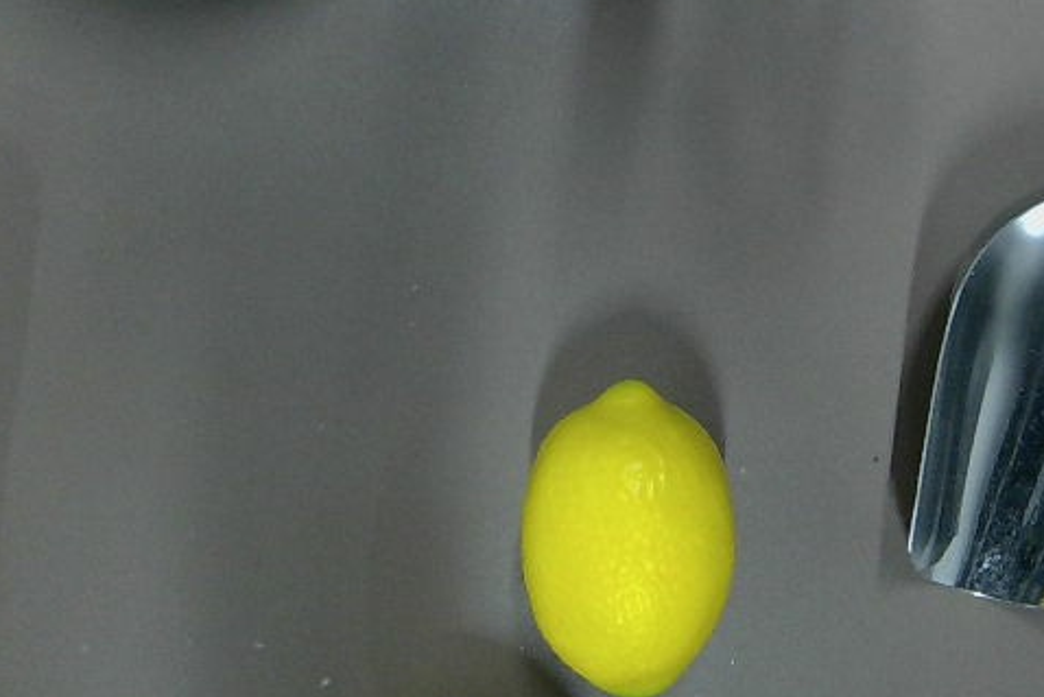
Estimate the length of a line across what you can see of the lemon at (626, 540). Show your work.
Physical size ≈ 6.1 cm
Edge pixels: (523, 540), (734, 540)
Size in the image = 734 - 523 = 211 px
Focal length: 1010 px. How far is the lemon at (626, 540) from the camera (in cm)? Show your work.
Depth = focal length × physical size / size in the image = 1010 × 6.1 / 211 = 29.2 cm
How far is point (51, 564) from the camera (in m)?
0.33
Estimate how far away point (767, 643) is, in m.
0.34
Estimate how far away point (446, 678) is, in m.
0.34
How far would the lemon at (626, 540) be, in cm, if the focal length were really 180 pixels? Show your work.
Depth = focal length × physical size / size in the image = 180 × 6.1 / 211 = 5.2 cm
